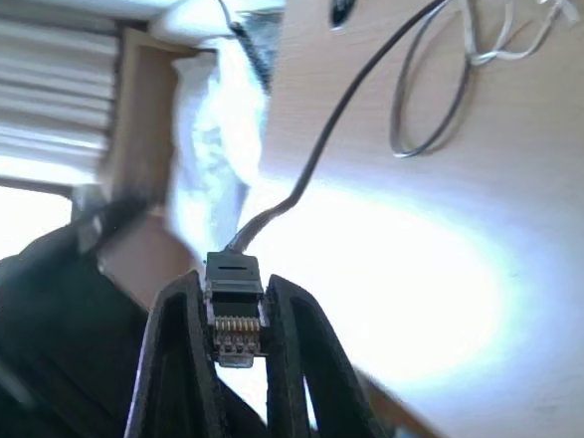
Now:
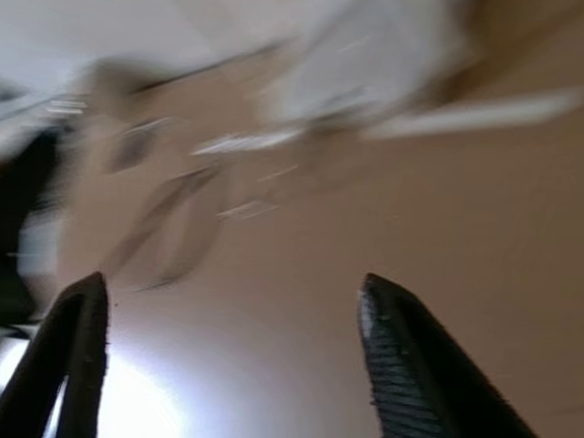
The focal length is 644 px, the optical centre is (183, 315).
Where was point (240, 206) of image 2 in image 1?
[490, 43]
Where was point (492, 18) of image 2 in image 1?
out of view
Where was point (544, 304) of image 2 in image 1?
out of view
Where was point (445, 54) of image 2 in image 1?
out of view
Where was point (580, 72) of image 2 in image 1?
out of view
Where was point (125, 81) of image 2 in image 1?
out of view
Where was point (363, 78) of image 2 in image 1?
out of view
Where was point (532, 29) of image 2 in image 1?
out of view
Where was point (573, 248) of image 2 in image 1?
out of view
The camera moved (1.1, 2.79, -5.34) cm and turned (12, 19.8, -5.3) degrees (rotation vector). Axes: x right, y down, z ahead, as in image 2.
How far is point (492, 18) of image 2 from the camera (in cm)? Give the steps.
Same point in image 1: out of view, so can't triangulate
Estimated depth ~ 50.5 cm
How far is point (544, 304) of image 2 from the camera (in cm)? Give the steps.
Same point in image 1: out of view, so can't triangulate
Estimated depth ~ 41.8 cm
